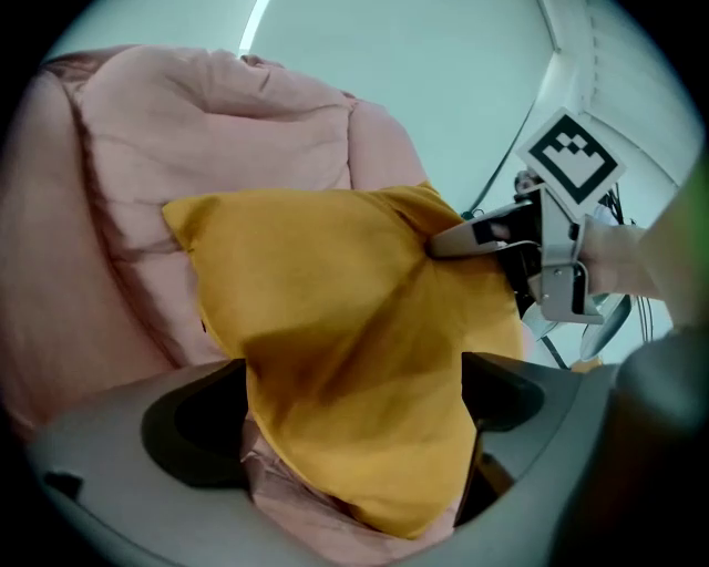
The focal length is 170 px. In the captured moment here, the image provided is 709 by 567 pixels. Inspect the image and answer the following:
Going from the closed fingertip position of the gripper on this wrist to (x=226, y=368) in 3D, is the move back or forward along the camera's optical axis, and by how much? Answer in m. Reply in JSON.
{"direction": "back", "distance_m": 0.035}

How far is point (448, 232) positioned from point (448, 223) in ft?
0.05

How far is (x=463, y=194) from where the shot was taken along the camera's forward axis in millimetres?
1058

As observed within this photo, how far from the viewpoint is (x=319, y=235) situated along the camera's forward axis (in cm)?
12.6

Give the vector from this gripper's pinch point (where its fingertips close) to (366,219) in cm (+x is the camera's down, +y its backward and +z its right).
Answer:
(-10.7, -3.1, 0.0)

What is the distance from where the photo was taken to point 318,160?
0.20m

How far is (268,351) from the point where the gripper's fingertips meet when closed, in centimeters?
6.8

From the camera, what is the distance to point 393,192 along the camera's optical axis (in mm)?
149

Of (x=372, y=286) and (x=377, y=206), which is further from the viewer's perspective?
(x=377, y=206)

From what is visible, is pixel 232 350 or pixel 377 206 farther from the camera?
pixel 377 206

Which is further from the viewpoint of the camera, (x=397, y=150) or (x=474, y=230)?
(x=397, y=150)

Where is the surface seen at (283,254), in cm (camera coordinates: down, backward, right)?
(-1.9, -11.5, -5.4)

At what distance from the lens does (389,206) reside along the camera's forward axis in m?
0.15

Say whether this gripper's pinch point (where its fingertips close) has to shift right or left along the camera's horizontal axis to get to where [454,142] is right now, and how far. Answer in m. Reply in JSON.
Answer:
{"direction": "right", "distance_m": 0.505}

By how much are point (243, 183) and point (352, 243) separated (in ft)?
0.42

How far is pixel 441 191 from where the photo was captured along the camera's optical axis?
0.93 meters

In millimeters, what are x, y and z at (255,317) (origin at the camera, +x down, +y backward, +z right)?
(25, -100, -67)

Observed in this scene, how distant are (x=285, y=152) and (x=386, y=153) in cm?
20.8

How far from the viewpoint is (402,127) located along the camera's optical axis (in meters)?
0.29

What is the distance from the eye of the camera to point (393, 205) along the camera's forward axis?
14.8 centimetres

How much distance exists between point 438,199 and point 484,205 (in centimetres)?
163.2

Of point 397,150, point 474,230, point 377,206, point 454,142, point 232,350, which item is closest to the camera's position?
point 232,350

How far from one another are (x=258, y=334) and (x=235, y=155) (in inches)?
6.53

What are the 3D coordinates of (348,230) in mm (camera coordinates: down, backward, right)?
(-41, -135, -7)

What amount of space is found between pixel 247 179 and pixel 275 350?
0.532 feet

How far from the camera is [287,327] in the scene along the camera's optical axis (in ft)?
0.34

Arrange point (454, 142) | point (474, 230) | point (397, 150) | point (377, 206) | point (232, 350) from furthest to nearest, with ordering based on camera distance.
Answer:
point (454, 142)
point (397, 150)
point (377, 206)
point (474, 230)
point (232, 350)
